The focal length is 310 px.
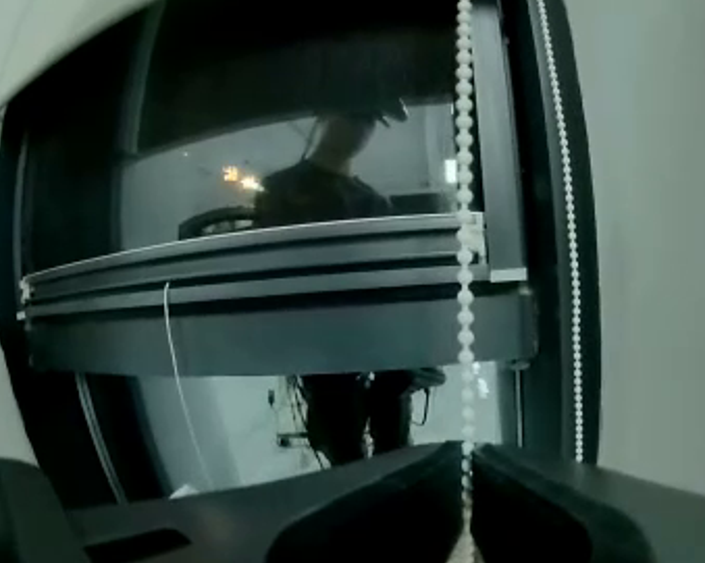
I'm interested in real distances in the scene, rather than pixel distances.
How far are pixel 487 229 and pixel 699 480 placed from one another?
0.229 m

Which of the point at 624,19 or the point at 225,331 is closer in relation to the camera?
the point at 624,19

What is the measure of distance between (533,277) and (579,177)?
97 millimetres

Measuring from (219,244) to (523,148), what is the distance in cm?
29.5

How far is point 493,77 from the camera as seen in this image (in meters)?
0.232

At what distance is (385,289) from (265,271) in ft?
0.362

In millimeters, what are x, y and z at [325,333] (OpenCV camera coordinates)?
(-25, 47, 296)

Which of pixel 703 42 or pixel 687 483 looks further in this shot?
pixel 687 483

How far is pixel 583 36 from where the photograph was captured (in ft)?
0.521

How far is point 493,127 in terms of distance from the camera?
0.234 metres

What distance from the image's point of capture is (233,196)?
13.14 inches

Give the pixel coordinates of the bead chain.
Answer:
(462,165)

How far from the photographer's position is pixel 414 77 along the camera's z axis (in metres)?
0.270

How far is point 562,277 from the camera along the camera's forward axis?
0.194 meters

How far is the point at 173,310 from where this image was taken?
13.35 inches

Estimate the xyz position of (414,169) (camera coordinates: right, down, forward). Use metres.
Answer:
(0.052, -0.102, 0.273)

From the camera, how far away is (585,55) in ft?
0.533

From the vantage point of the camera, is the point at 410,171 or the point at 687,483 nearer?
the point at 687,483

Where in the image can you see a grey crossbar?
(275, 296)
